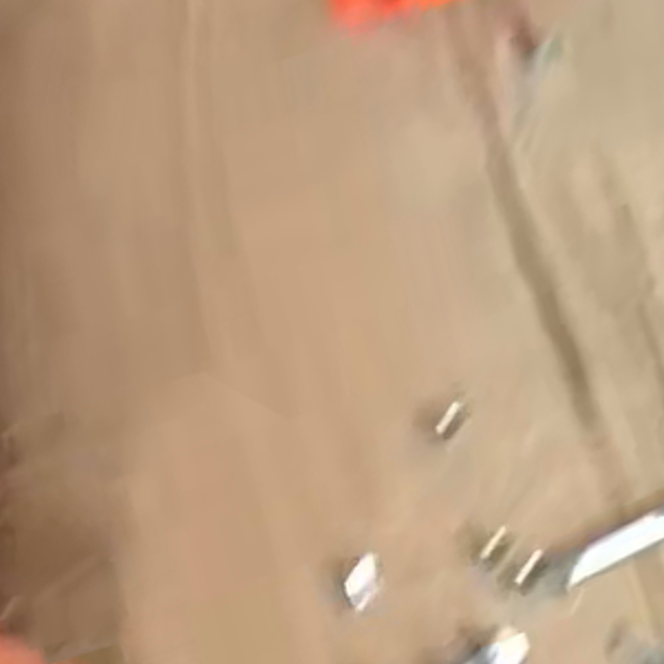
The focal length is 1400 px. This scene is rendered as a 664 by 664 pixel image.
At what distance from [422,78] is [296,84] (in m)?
0.039

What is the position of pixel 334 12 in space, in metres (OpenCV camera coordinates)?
(0.000, -0.097, 0.429)

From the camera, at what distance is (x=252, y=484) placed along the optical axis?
36.1cm

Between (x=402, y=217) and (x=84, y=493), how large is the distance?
118 mm

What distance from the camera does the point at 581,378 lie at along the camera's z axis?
39.0 centimetres

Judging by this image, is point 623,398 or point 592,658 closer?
point 592,658

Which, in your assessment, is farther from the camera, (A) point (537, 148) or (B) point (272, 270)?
(A) point (537, 148)

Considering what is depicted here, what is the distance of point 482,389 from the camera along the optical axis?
381 mm

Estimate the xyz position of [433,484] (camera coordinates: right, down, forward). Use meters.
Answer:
(0.027, 0.040, 0.368)

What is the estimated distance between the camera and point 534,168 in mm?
419

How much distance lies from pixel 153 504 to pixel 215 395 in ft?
0.108

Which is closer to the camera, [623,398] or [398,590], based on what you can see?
[398,590]

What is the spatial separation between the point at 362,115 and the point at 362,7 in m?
0.039

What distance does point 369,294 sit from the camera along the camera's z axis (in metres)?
0.384

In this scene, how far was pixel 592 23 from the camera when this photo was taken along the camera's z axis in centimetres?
44.4

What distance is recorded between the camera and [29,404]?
1.205ft

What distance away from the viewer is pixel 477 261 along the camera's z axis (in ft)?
1.298

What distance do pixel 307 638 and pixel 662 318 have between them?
0.468 feet

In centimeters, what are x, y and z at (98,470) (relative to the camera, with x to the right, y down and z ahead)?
(-6.1, 3.6, 36.2)

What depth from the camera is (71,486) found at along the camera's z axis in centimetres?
36.1

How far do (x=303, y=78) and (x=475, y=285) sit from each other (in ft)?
0.266
